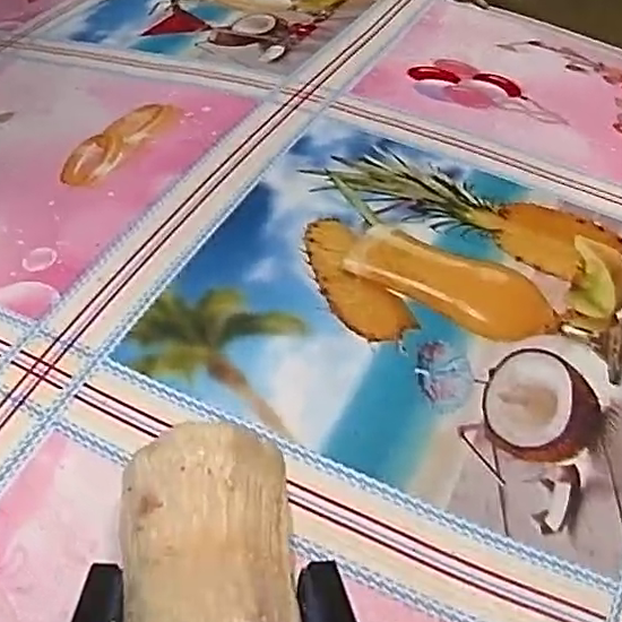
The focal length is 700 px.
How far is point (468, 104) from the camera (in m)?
0.23
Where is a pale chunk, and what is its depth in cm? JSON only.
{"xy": [206, 550], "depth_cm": 10.4}
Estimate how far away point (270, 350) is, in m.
0.16
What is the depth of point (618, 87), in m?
0.24
